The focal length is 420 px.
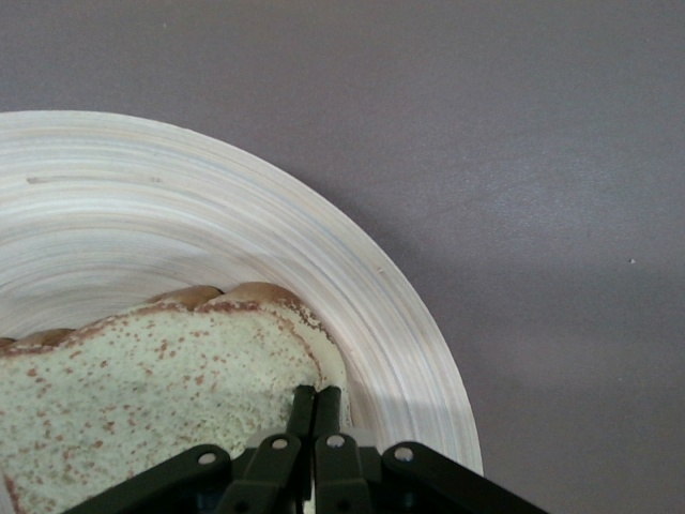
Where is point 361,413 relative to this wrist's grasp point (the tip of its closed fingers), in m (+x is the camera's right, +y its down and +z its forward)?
(0.017, 0.003, 0.002)

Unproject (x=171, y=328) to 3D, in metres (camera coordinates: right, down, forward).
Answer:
(-0.064, 0.026, 0.153)

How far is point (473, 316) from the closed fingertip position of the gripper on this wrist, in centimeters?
8.4

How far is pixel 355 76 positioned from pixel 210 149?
7.9cm

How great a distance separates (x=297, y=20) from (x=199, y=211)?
0.321 ft

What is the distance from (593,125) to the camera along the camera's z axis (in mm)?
189

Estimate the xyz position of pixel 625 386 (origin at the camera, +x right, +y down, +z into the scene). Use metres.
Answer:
(0.135, 0.061, 0.198)

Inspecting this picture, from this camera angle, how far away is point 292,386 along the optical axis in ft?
0.497

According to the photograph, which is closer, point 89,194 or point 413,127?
point 89,194

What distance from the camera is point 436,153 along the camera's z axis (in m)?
0.188

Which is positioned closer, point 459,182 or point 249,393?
point 249,393

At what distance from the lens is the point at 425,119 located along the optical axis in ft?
0.613

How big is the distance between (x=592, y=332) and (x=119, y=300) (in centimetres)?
21.5

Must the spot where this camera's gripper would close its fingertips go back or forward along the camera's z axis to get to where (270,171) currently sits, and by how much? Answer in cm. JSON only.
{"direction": "back", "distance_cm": 2.0}

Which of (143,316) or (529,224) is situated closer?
(143,316)

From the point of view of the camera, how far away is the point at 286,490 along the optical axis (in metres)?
0.098

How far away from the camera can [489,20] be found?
0.185 m

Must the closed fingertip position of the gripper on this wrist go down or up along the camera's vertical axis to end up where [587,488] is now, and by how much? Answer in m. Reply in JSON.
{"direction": "down", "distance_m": 0.053}

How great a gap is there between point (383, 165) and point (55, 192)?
132mm

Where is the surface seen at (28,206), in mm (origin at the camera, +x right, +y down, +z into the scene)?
(-120, -20, 155)

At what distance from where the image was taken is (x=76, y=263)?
0.167 m

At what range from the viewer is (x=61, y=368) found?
0.514 feet

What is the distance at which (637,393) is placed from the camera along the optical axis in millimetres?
198

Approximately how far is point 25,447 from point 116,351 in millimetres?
54

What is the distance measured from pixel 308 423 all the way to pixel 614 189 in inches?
6.76
